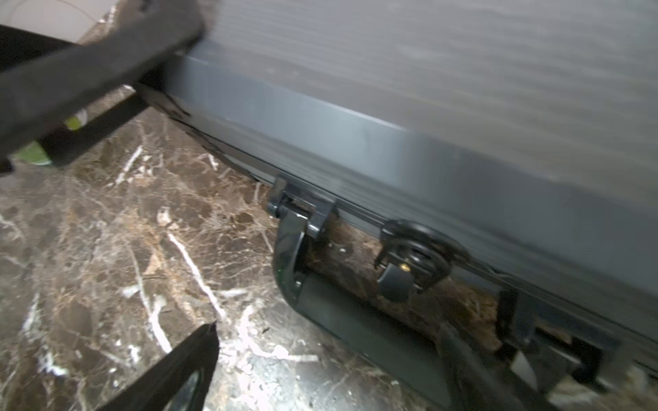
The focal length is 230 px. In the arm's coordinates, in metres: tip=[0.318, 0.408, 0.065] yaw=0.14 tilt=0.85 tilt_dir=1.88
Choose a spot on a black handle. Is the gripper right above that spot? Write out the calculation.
Black handle: at (356, 320)
Spot straight below the gripper: (339, 327)
Offset right in the picture ~ 0.010 m
Offset up in the picture ~ 0.004 m
Picture right, in the arm's axes = (cos(yaw), sin(yaw)) = (cos(0.14), sin(0.14)) = (0.990, 0.140)
Picture up, in the arm's axes = (-sin(yaw), cos(yaw)) = (-0.140, 0.990)
Move = offset right * picture right + offset up * picture up = 0.010 * (0.990, 0.140) + 0.004 * (-0.140, 0.990) = (0.009, 0.005) m
Target = tip + move = (0.318, 0.408) + (0.009, 0.005) = (0.327, 0.413) m
Length of the move = sqrt(0.009**2 + 0.005**2) = 0.010 m
Lined up (within 0.02 m)? 0.010 < 0.02, so yes
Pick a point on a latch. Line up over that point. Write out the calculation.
Latch: at (409, 256)
Spot straight below the gripper: (339, 327)
Offset right in the picture ~ 0.034 m
Offset up in the picture ~ 0.028 m
Picture right, in the arm's axes = (cos(yaw), sin(yaw)) = (cos(0.14), sin(0.14)) = (0.990, 0.140)
Picture up, in the arm's axes = (-sin(yaw), cos(yaw)) = (-0.140, 0.990)
Move = offset right * picture right + offset up * picture up = 0.034 * (0.990, 0.140) + 0.028 * (-0.140, 0.990) = (0.030, 0.032) m
Target = tip + move = (0.318, 0.408) + (0.030, 0.032) = (0.348, 0.440) m
Length of the move = sqrt(0.030**2 + 0.032**2) = 0.044 m
Lined up already (within 0.02 m)? 0.044 >= 0.02, so no
